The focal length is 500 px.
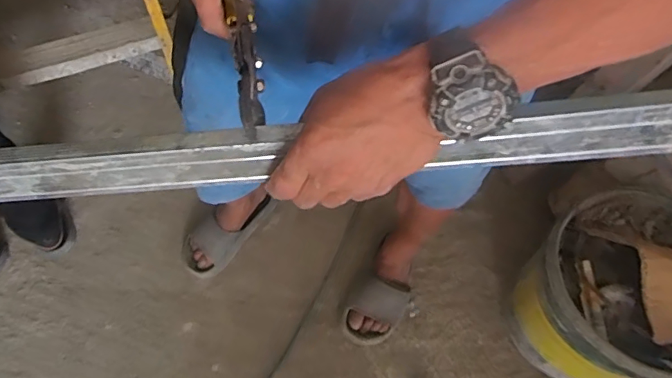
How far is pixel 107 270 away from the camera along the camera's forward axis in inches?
44.90

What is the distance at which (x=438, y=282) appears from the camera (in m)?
1.22

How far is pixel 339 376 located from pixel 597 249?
550 millimetres

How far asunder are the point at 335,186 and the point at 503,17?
0.501 ft

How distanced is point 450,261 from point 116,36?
95.5cm

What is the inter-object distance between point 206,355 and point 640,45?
1008mm

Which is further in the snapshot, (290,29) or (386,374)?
(386,374)

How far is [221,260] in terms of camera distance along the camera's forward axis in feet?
3.74

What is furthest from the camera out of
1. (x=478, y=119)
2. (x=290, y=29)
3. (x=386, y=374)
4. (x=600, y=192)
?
(x=386, y=374)

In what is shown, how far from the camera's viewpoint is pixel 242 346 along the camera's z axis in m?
1.10

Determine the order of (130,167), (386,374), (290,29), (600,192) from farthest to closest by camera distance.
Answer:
1. (386,374)
2. (600,192)
3. (290,29)
4. (130,167)

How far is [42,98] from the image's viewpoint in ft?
4.37

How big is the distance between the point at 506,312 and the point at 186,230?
0.74 metres

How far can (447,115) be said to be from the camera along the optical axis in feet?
1.08

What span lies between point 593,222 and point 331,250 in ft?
1.73

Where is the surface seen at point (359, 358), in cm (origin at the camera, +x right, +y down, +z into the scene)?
(4.2, 35.9, 111.8)

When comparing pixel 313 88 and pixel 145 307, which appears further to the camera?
pixel 145 307

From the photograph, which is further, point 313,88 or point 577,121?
point 313,88

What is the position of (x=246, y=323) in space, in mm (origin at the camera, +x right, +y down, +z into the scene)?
(-206, 300, 1129)

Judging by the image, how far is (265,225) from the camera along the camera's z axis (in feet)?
4.01

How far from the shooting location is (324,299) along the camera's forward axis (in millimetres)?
1157

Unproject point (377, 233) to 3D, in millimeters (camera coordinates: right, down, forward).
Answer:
(87, 102, 1202)

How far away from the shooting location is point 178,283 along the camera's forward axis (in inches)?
45.03
